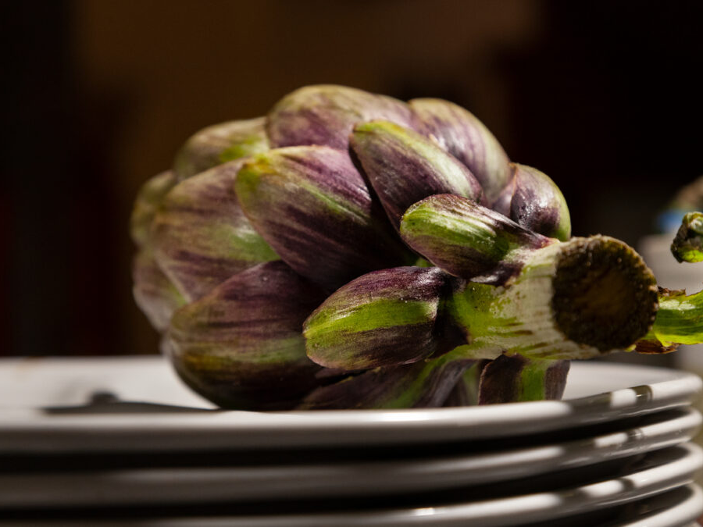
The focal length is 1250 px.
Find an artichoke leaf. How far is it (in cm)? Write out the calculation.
Pixel: (402, 383)
Edges: (301, 407), (497, 355)
Size in pixels = √((497 − 301)² + (407 − 355)²) = 203 px
Real size ≈ 3.9 cm
Distance from the camera = focal length × real size ÷ size in pixels = 1250 × 3.9 ÷ 203 = 24.0 cm
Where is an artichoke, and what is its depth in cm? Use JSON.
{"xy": [399, 262], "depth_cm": 24.1}
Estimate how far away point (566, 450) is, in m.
0.19
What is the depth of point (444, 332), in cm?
22.6
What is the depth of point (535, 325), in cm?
20.9
